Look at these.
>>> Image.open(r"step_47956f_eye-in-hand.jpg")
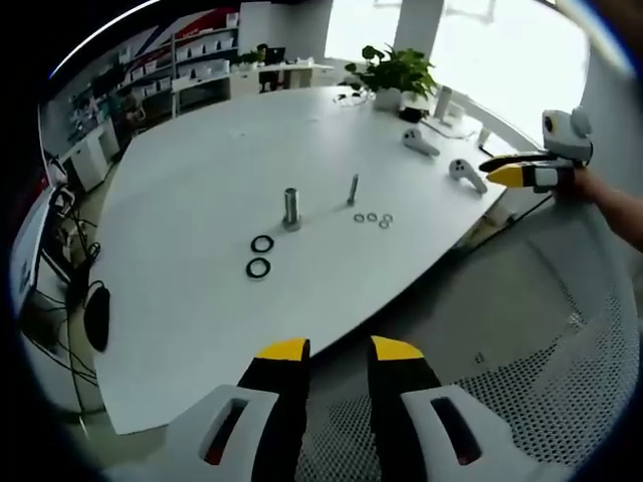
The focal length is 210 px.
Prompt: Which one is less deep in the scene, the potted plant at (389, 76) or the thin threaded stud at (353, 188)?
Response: The thin threaded stud

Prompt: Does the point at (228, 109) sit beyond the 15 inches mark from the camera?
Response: Yep

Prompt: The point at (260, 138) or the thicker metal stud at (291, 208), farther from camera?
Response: The point at (260, 138)

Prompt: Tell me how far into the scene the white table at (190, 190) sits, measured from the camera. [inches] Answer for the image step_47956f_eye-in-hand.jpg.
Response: 14.2 inches

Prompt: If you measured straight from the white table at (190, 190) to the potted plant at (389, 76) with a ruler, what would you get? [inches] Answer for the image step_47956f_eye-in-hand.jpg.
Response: 34.8 inches

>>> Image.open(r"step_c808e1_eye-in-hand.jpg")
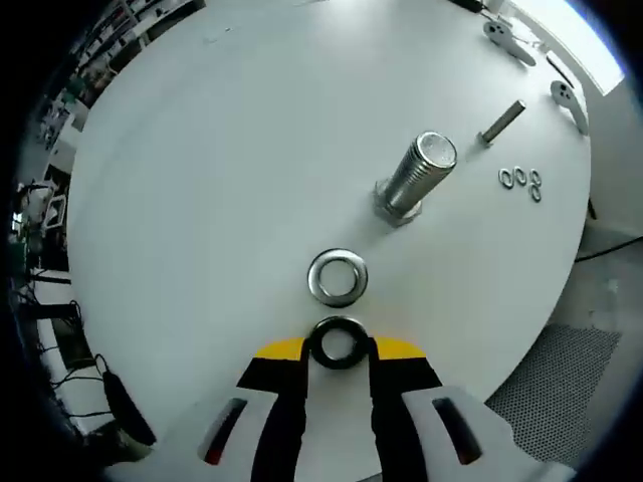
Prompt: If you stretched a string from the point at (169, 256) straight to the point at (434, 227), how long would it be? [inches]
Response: 8.0 inches

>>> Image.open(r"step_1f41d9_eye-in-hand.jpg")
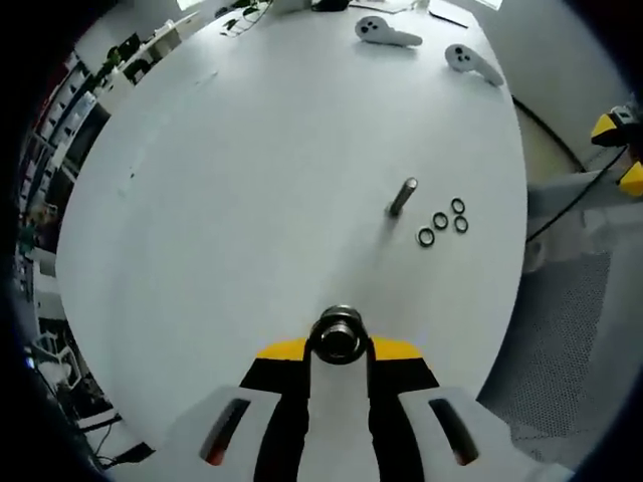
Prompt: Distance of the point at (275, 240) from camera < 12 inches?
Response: Yep

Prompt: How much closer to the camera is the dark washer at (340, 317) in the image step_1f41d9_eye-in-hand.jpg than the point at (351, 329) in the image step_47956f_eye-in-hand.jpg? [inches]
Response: 4.6 inches

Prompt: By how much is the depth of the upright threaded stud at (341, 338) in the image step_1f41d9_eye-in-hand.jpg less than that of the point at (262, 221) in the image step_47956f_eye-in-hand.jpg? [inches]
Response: 8.4 inches

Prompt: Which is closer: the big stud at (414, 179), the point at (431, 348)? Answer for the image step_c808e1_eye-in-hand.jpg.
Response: The big stud at (414, 179)

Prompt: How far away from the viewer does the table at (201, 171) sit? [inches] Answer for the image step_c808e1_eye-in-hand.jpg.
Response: 5.6 inches

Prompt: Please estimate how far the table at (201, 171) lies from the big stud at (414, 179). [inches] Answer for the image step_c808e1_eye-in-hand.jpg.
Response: 6.2 inches

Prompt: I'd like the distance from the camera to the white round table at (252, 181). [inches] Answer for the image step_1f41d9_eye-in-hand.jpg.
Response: 8.2 inches

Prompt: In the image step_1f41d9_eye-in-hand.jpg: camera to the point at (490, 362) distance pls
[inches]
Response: 6.4 inches

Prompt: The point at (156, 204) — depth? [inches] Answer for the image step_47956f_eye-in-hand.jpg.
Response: 12.9 inches

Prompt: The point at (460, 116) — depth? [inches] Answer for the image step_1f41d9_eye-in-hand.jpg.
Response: 8.8 inches

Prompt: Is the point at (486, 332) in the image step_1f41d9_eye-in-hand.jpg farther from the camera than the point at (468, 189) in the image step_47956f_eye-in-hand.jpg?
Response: Nope

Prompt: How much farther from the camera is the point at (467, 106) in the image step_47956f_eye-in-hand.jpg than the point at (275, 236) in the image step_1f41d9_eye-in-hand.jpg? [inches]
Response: 60.2 inches

